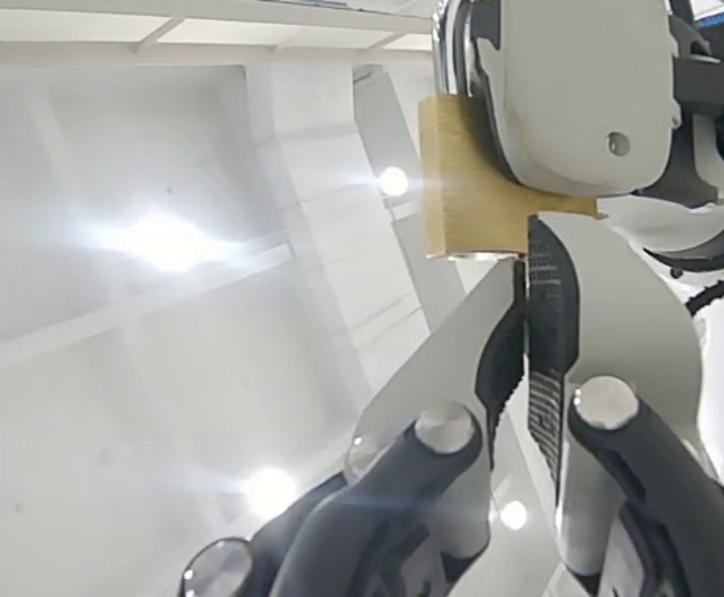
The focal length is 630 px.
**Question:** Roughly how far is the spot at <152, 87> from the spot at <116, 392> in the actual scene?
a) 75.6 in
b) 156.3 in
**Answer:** a) 75.6 in

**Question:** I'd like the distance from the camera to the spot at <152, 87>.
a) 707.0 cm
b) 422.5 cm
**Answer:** b) 422.5 cm

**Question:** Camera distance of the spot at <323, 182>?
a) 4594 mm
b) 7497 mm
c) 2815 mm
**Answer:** a) 4594 mm

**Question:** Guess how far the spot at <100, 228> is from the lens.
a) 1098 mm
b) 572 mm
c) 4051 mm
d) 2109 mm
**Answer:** c) 4051 mm

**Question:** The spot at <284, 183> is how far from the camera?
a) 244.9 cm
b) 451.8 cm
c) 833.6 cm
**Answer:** b) 451.8 cm

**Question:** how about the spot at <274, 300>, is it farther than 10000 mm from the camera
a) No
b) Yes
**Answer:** a) No

